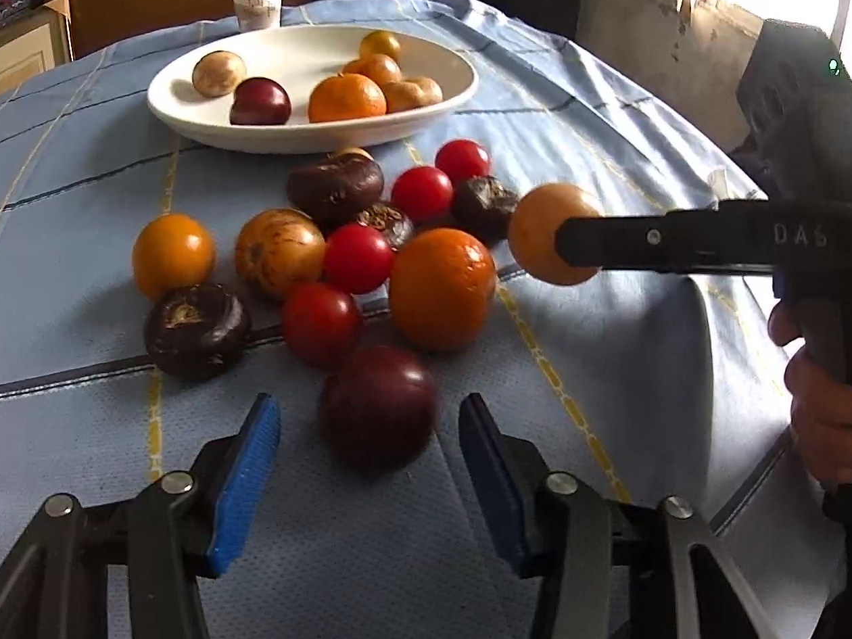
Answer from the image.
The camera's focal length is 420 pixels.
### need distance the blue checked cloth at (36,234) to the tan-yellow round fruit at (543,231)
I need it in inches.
Approx. 11.6 inches

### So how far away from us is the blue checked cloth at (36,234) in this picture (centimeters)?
Approx. 20.8 centimeters

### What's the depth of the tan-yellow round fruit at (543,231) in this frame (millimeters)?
Approx. 154 millimeters

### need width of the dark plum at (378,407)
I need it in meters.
Approx. 0.038 meters

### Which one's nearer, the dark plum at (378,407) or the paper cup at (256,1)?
The dark plum

